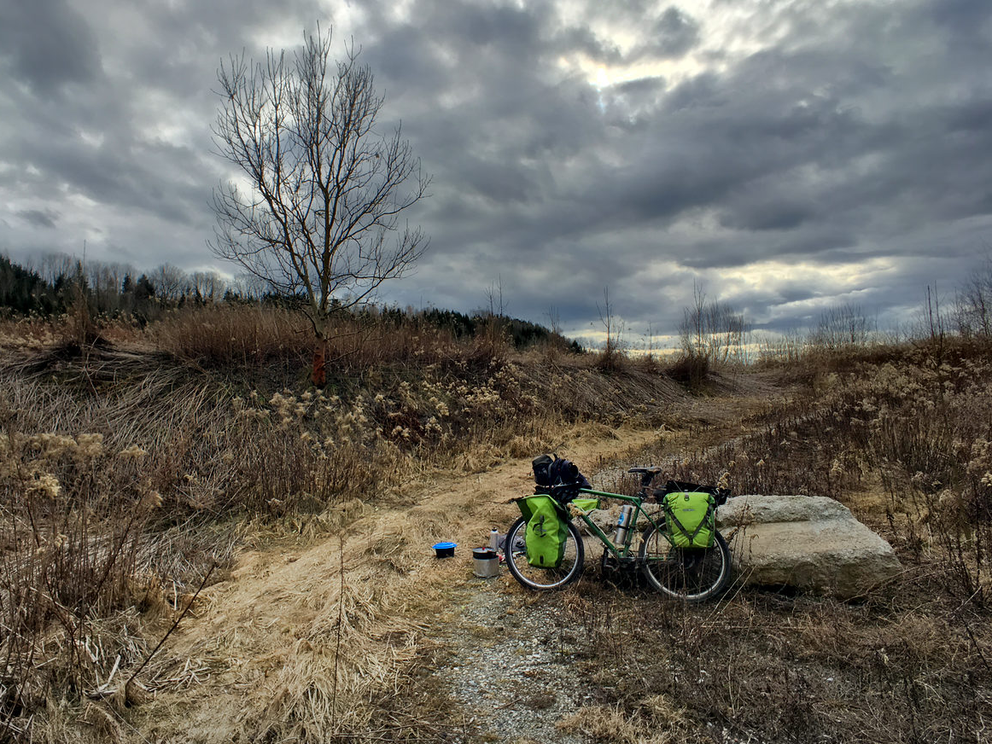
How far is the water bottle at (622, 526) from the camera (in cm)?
444.5
